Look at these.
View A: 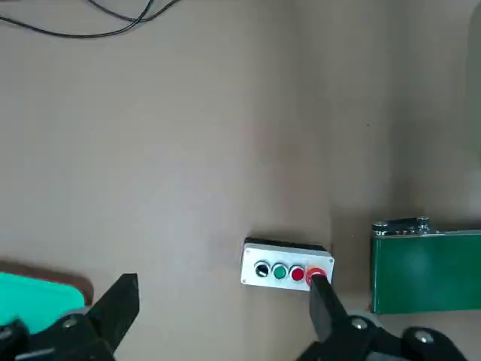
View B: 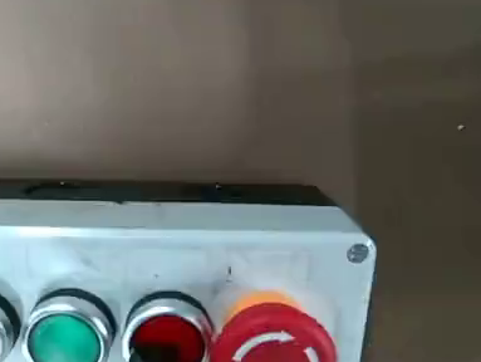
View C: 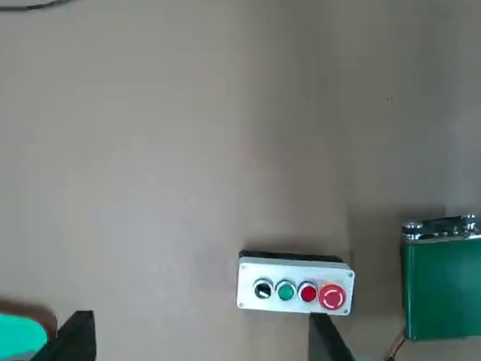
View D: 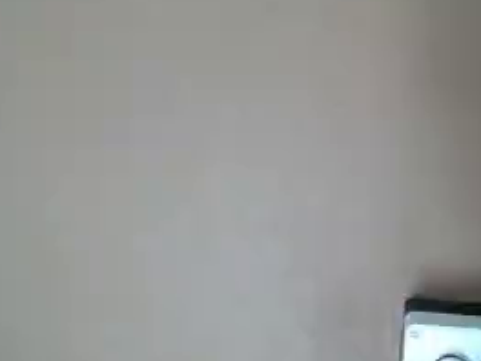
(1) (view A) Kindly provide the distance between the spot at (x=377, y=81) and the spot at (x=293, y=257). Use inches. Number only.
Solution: 15.2
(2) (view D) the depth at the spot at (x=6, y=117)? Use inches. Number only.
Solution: 24.4
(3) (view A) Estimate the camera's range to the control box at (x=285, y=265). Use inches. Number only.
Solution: 21.2
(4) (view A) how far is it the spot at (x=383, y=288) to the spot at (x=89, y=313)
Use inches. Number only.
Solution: 22.8
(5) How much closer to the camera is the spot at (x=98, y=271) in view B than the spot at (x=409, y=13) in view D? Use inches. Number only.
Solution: 15.3
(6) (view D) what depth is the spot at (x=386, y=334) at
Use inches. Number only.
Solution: 22.9
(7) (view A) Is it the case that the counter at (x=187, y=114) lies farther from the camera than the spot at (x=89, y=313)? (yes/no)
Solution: Yes
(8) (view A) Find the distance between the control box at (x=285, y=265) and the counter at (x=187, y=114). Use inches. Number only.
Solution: 13.7
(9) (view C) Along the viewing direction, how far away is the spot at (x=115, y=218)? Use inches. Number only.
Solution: 23.0
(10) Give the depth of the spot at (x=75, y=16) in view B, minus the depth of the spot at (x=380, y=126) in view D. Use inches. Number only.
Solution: -14.3
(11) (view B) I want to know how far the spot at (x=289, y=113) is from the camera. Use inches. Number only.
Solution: 8.6
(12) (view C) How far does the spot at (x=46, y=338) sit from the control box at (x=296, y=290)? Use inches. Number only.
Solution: 16.5
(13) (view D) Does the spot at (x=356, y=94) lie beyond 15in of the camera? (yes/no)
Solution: Yes
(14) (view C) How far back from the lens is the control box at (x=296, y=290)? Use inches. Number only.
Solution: 20.9
